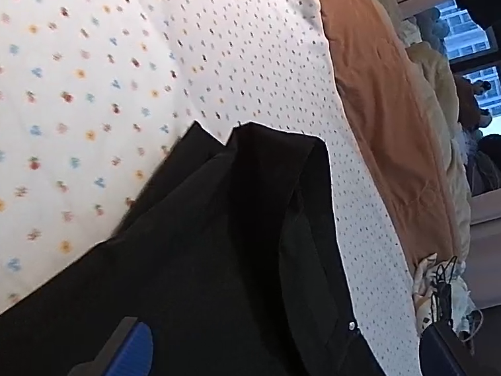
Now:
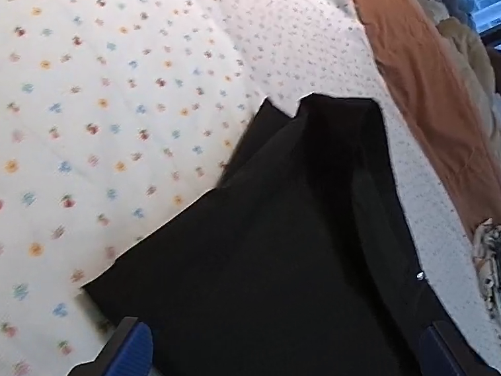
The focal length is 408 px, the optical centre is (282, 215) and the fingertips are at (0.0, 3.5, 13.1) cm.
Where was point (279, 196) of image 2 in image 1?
[191, 246]
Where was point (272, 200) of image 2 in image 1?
[181, 250]
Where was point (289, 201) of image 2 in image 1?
[202, 252]
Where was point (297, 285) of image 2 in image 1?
[201, 349]
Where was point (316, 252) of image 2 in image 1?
[230, 309]
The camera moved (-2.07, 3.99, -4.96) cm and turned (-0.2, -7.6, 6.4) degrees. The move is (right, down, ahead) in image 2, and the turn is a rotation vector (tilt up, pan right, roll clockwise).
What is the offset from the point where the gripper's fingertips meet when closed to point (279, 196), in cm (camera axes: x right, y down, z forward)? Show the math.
Match in image 1: (191, 246)
Lens distortion: small
Without the rotation = (191, 246) rotated by (0.2, 7.6, -6.4) degrees = (250, 251)
Shift in y = 251 − 196 = 55 px
Pixels from centre = 251 − 215 = 36 px
Depth = (focal length × move down − pixels from centre × move ahead) / shift = (408 × 3.99 − 36 × (-4.96)) / 55 = (1627.92 − (-178.56)) / 55 = 1806.48 / 55 = 32.8 cm
Right of the camera = (x − centre x) × depth / focal length = (279 − 282) × 32.8 / 408 = -0.2 cm
Down from the camera = (y − centre y) × depth / focal length = (196 − 215) × 32.8 / 408 = -1.5 cm
From the fingertips = (right, down, depth) − fingertips = (-0.2, -1.5, 32.8) − (0.0, 3.5, 13.1) = (-0.2, -5.0, 19.7) cm
Between the fingers? no
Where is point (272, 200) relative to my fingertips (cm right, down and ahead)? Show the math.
Match in image 1: (181, 250)
Lens distortion: small
Without the rotation = (181, 250) rotated by (0.2, 7.6, -6.4) degrees = (241, 256)
Shift in y = 256 − 200 = 56 px
Pixels from centre = 256 − 215 = 41 px
Depth = (focal length × move down − pixels from centre × move ahead) / shift = (408 × 3.99 − 41 × (-4.96)) / 56 = (1627.92 − (-203.36)) / 56 = 1831.28 / 56 = 32.7 cm
Right of the camera = (x − centre x) × depth / focal length = (272 − 282) × 32.7 / 408 = -0.8 cm
Down from the camera = (y − centre y) × depth / focal length = (200 − 215) × 32.7 / 408 = -1.2 cm
From the fingertips = (right, down, depth) − fingertips = (-0.8, -1.2, 32.7) − (0.0, 3.5, 13.1) = (-0.8, -4.7, 19.6) cm
Between the fingers? no
